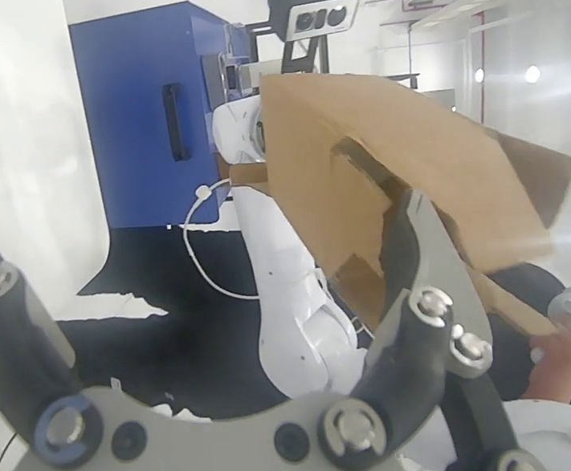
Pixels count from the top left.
Compared with the carton located at (396, 152), the point at (95, 364) is farther from the lens by 74.6 centimetres.
Relative to the camera, the point at (433, 229) sits at a depth of 11.8 centimetres.
Straight-line distance, the point at (361, 107) to the carton located at (396, 152): 3.4 centimetres.
The camera sees the point at (152, 209) at a depth of 70.8 centimetres.
Judging by eye, the point at (311, 216) is 20.0 centimetres from the camera.
The point at (369, 149) lies at roughly 15.4 centimetres from the camera.
The point at (209, 397) has a depth from the camera of 84.6 centimetres.
The segment joining the point at (95, 364) and the point at (311, 216) has a length of 90.1 centimetres.
